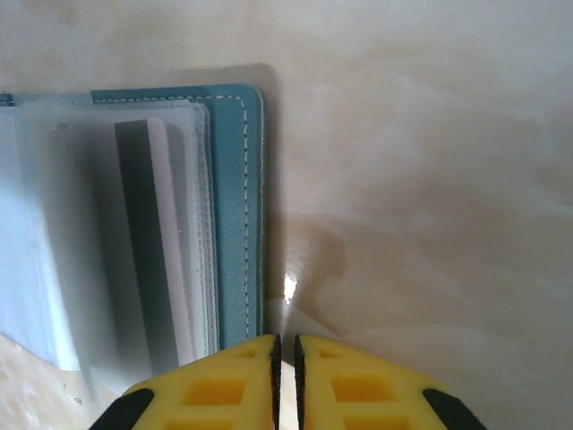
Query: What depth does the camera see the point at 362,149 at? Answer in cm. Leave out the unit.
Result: 7
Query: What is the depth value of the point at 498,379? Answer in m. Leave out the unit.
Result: 0.07
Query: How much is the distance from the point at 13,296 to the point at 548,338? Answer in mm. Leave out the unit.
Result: 178
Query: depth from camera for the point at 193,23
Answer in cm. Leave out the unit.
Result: 9
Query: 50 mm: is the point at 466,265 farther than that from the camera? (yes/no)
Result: yes
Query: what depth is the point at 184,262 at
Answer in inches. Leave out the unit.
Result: 4
